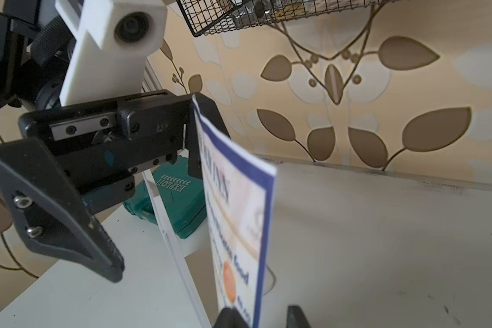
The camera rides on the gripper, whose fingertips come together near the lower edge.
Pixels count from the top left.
<question>Side offset from my fingertips to the Dim Sum Inn menu @ (x=239, y=178)?</question>
<answer>0.6 centimetres to the left</answer>
<question>Determine, in the wrist camera frame, whether the TCP must shift up or down to point straight at the Dim Sum Inn menu @ (x=239, y=178).</question>
<answer>Up</answer>
<question>Estimate depth: the Dim Sum Inn menu @ (x=239, y=178).</question>
<answer>7.6 centimetres</answer>
